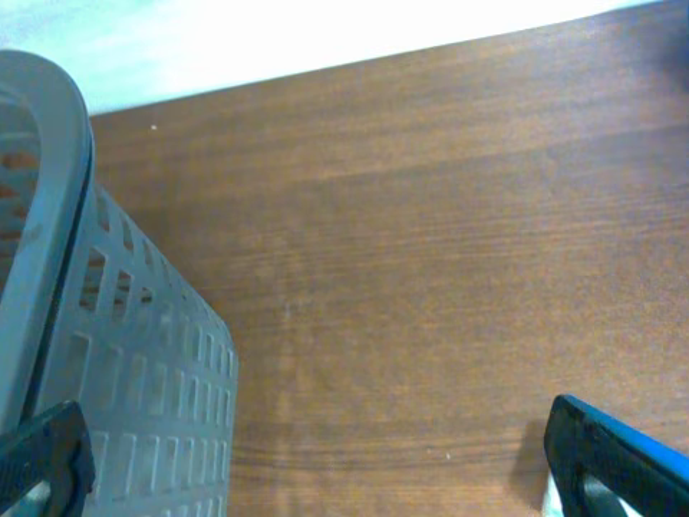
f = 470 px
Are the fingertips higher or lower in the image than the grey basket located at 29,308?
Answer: Lower
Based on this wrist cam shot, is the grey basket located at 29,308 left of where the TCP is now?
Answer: Yep
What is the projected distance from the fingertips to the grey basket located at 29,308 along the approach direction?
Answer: 2.0 in
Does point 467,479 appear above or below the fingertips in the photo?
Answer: Below
